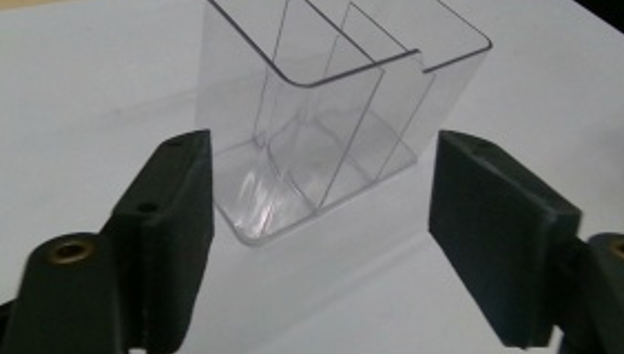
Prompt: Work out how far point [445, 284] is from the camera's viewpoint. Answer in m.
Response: 0.244 meters.

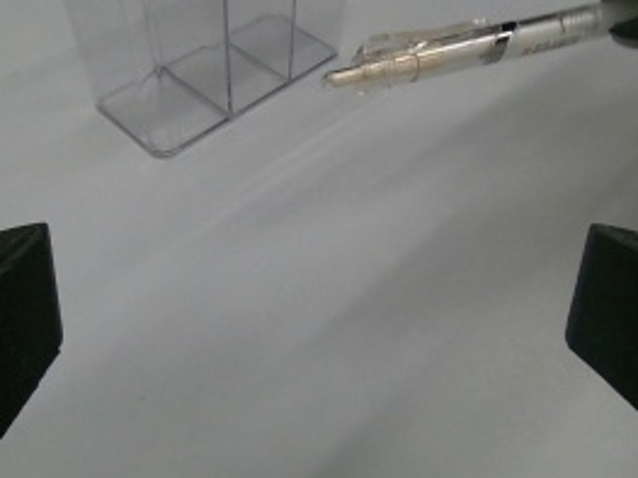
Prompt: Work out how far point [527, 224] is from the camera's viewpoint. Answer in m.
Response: 0.233 meters.

